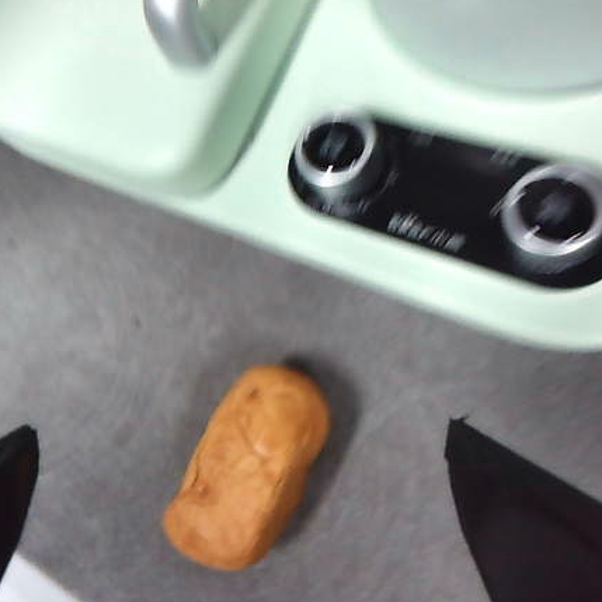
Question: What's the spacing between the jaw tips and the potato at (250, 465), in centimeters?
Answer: 14.7

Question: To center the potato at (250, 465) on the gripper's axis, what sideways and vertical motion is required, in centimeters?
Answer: 0.3 right; 9.0 down

